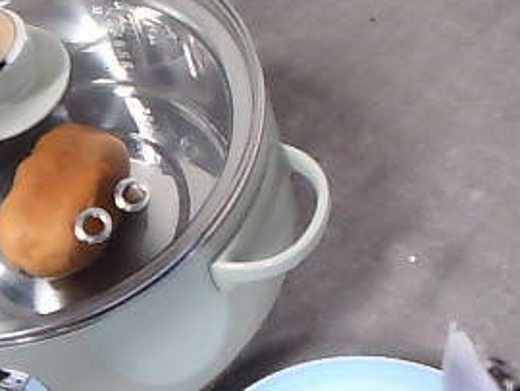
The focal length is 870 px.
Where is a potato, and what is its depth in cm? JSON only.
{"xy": [74, 166], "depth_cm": 44.6}
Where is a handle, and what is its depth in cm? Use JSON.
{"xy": [228, 272], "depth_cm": 37.4}
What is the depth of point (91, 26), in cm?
48.7
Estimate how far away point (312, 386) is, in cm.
44.3
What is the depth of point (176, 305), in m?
0.38
